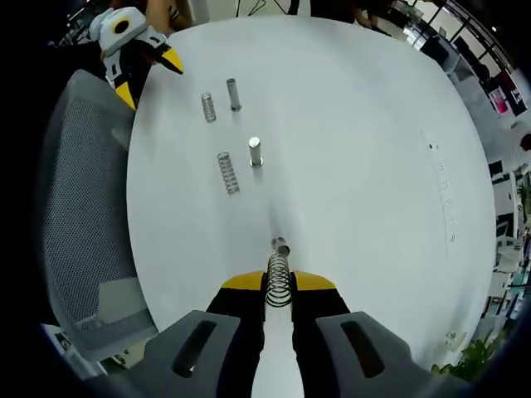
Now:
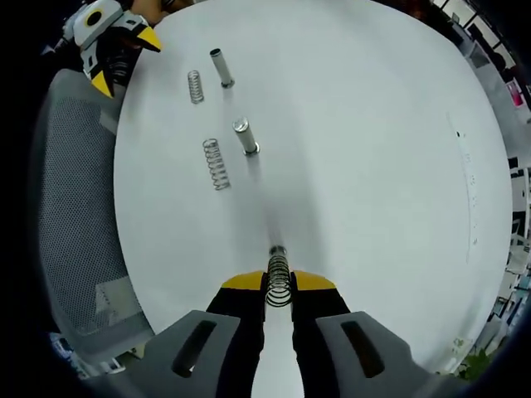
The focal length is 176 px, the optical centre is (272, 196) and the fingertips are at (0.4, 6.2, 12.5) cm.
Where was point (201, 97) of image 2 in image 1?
[213, 117]
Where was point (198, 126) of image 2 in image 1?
[210, 142]
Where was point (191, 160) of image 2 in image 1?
[202, 171]
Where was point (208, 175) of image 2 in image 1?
[221, 181]
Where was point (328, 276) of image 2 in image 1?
[326, 276]
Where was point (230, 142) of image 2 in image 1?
[239, 155]
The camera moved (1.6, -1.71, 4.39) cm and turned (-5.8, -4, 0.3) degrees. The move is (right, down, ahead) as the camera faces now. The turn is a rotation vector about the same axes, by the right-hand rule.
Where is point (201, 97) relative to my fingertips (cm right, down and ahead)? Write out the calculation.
Same point in image 1: (213, 117)
Lens distortion: too large to triangulate
Depth ≈ 17.8 cm
Right of the camera ≈ -8.7 cm
Down from the camera ≈ -12.1 cm
Offset = (right, down, depth) − fingertips = (-8.7, -12.1, 17.8) − (0.4, 6.2, 12.5) = (-9.1, -18.3, 5.3) cm
If I closed now, would that point be between the fingertips? no
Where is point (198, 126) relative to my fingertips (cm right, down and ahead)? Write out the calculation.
Same point in image 1: (210, 142)
Lens distortion: too large to triangulate
Depth ≈ 17.5 cm
Right of the camera ≈ -8.3 cm
Down from the camera ≈ -7.9 cm
Offset = (right, down, depth) − fingertips = (-8.3, -7.9, 17.5) − (0.4, 6.2, 12.5) = (-8.7, -14.1, 5.0) cm
If I closed now, would that point be between the fingertips? no
